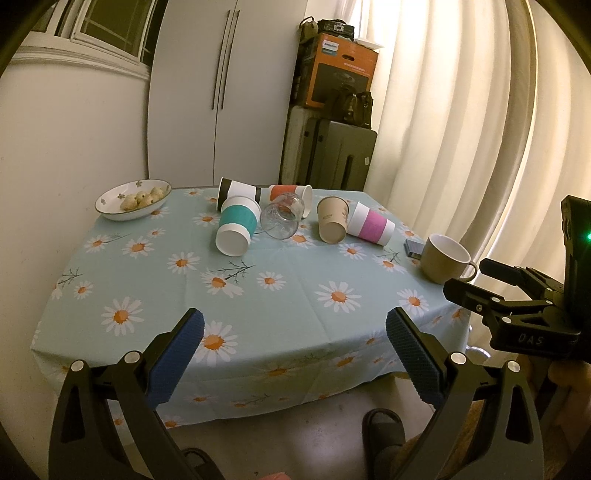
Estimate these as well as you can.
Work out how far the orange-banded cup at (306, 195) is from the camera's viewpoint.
493 mm
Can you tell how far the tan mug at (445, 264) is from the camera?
346 mm
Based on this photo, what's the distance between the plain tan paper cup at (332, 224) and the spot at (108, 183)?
1089 mm
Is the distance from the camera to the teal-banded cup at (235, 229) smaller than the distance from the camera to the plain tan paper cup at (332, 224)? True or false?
true
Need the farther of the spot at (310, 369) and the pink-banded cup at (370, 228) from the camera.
the pink-banded cup at (370, 228)
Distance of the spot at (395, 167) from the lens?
1193 mm
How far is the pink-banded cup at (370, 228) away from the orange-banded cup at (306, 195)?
156 mm
